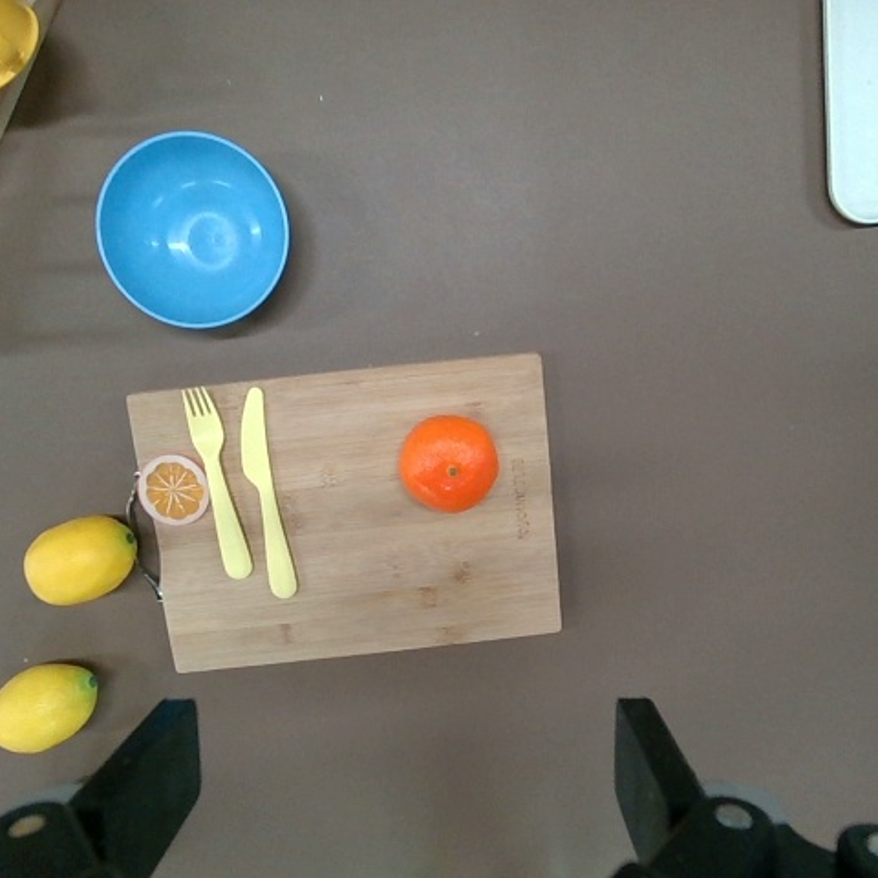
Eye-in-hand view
Suppose you drive the end effector forward by 6 inches. Would you still come up short of the orange seen at (450, 465)? Return a boolean.
=> true
What is the projected distance from the fingertips to the cutting board seen at (397, 575) along the approach direction (inches)?
=> 17 inches
In the gripper's camera frame: up or down to point at the orange seen at (450, 465)?
=> up
To center the gripper on the cutting board seen at (397, 575), go left or right?
=> left
